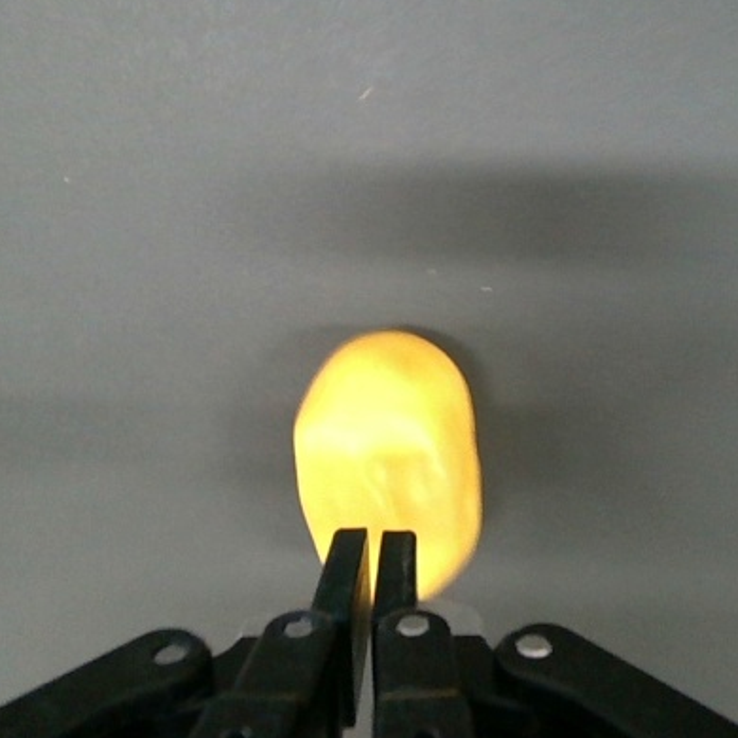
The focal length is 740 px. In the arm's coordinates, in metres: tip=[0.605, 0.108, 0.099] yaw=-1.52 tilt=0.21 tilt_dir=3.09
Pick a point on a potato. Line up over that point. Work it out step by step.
Potato: pixel (388, 456)
Where the gripper would land: (388, 502)
Error right in the picture ≈ 0.001 m
Error up in the picture ≈ 0.013 m
Picture right, in the arm's axes = (cos(yaw), sin(yaw)) = (cos(-1.52), sin(-1.52)) = (0.051, -0.999)
Picture up, in the arm's axes = (-sin(yaw), cos(yaw)) = (0.999, 0.051)
Move = error right × picture right + error up × picture up = 0.001 × (0.051, -0.999) + 0.013 × (0.999, 0.051) = (0.013, 0.000) m
Target = tip + move = (0.605, 0.108) + (0.013, 0.000) = (0.618, 0.108) m
Distance to move = √(0.013² + 0.000²) = 0.013 m
Already lined up (within 0.02 m)? 0.013 < 0.02, so yes
